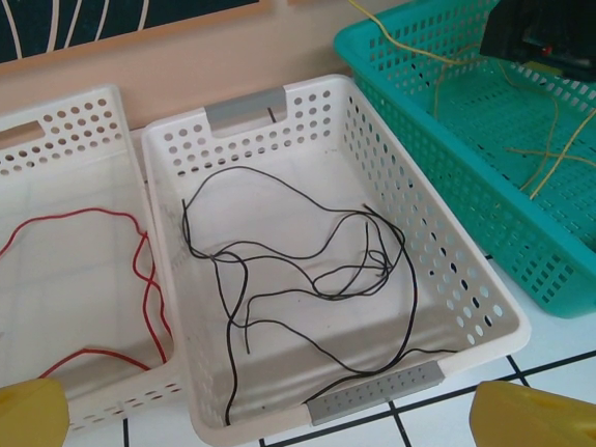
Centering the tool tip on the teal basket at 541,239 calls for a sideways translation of 18.2 cm right.
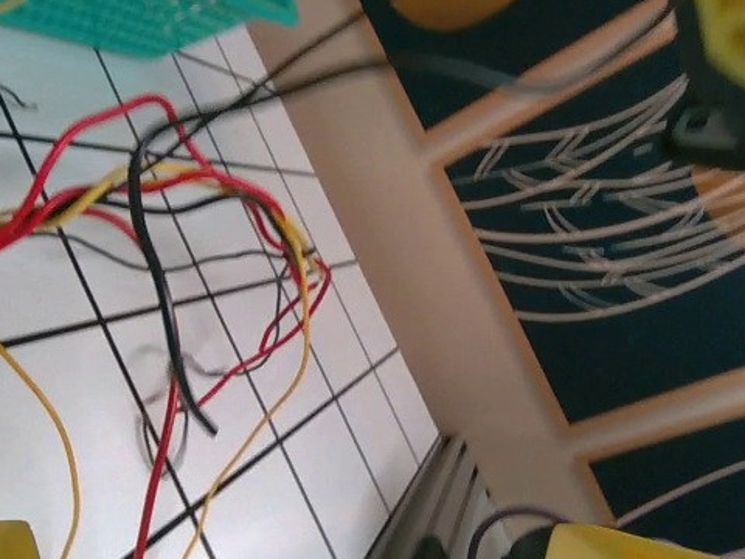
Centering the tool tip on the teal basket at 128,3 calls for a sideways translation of 8.6 cm left.
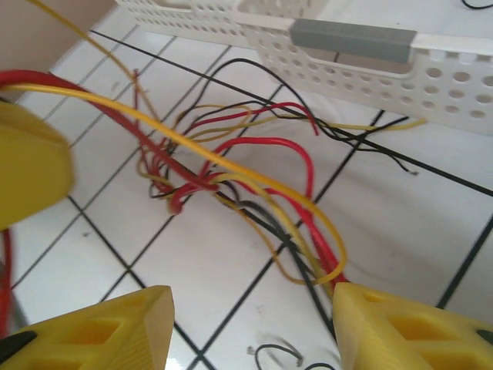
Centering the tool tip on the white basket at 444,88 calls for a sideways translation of 12.1 cm right.
